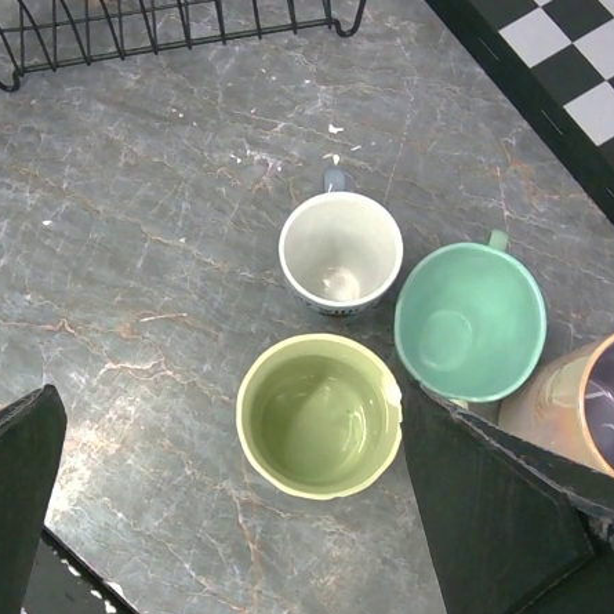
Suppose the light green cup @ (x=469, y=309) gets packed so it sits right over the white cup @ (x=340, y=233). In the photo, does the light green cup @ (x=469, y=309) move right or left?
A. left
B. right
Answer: A
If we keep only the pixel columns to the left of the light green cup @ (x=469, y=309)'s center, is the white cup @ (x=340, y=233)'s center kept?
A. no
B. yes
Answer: B
